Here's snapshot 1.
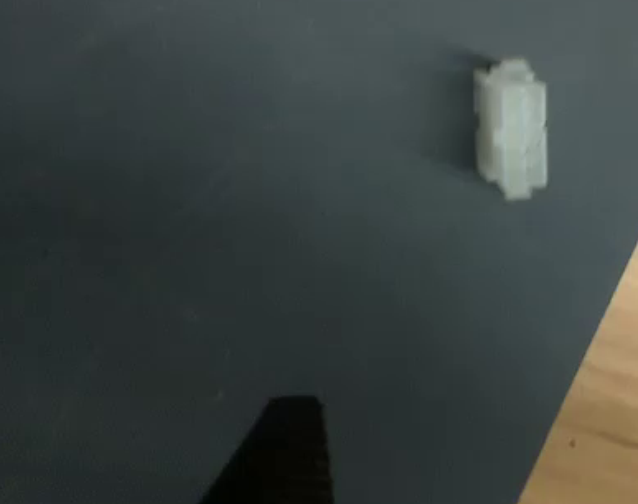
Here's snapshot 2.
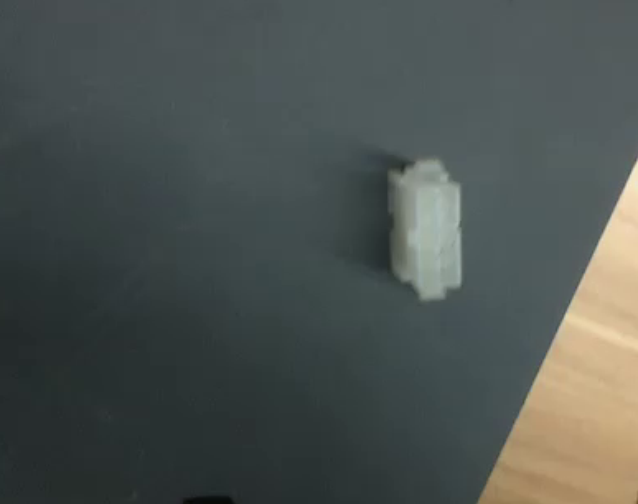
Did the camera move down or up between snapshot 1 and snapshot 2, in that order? up
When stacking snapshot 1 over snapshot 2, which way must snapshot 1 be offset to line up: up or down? down
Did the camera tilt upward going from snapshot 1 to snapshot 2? yes
